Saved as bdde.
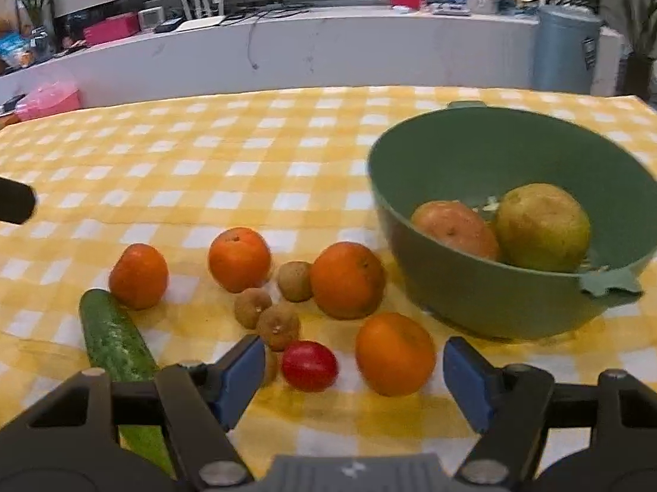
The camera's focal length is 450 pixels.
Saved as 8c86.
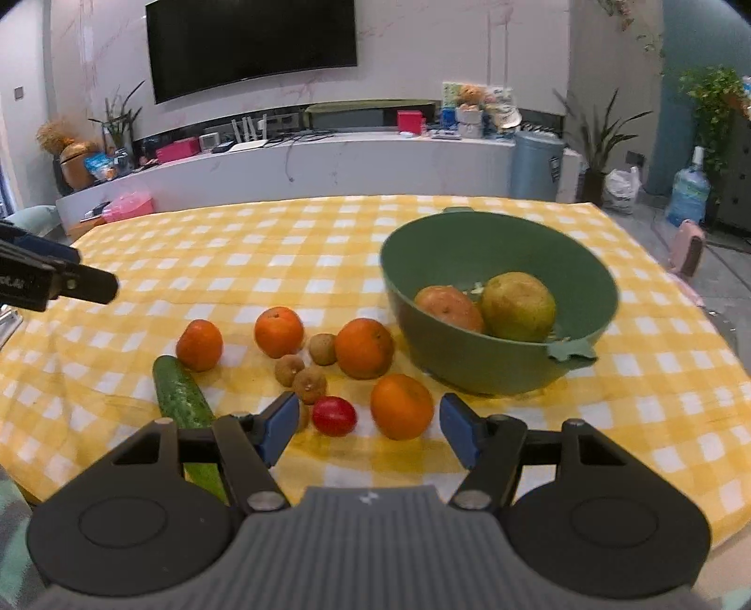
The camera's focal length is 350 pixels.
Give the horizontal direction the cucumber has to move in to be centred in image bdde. right
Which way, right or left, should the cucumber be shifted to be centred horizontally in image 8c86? right
